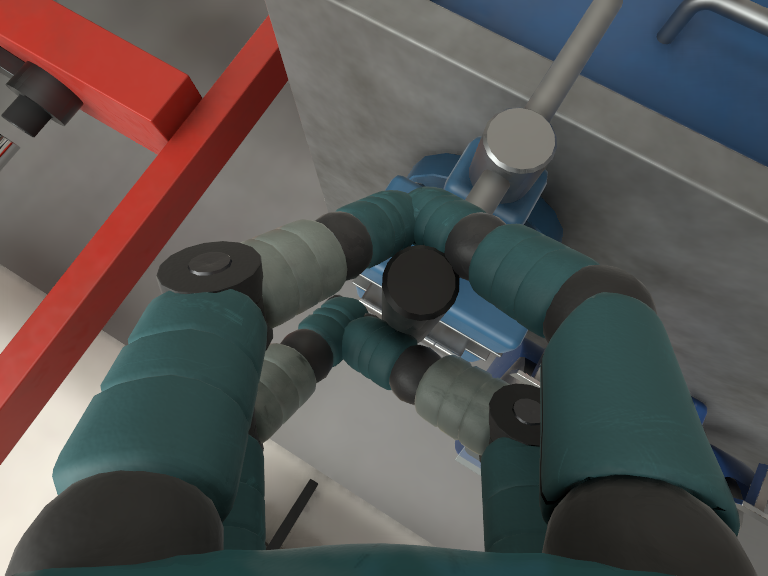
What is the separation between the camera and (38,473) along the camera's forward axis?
0.885m

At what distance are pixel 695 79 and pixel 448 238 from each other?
1.036 feet

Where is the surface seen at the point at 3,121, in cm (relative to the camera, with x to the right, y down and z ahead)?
(-91.5, -40.1, 105.3)

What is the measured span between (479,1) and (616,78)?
112mm

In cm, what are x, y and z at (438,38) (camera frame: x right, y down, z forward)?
(3.5, -16.1, 28.3)

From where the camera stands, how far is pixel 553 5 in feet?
1.037

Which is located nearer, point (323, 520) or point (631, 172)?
point (631, 172)

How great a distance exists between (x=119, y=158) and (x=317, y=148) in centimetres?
76.6

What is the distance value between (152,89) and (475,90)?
1.769ft

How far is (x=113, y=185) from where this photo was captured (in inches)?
40.05

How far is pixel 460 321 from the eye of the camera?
26.3cm

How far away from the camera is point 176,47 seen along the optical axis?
110.3 cm

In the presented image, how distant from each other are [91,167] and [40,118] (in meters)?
0.338

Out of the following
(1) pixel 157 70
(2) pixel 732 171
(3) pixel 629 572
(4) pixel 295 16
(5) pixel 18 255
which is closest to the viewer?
(3) pixel 629 572

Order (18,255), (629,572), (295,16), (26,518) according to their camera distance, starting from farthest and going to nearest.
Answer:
(18,255) > (26,518) > (295,16) > (629,572)

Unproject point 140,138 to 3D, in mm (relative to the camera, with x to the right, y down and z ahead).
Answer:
(-419, -258, 754)

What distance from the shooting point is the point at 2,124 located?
1.051 m

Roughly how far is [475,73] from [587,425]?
0.906 feet

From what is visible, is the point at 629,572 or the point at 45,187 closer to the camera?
the point at 629,572

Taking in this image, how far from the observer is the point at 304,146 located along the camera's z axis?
1.043 metres

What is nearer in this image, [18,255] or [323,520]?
[323,520]

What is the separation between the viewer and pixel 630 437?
48 millimetres

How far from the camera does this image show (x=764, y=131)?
0.294 metres
